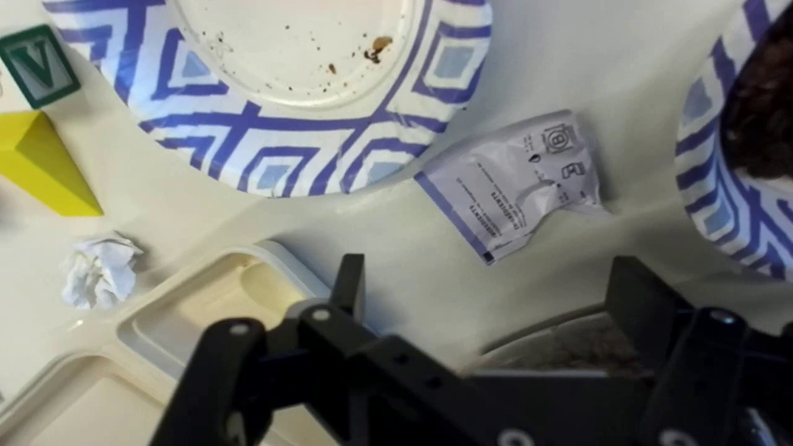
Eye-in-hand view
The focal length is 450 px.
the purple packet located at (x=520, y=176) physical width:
7.4 centimeters.
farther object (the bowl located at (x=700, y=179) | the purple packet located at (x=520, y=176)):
The purple packet.
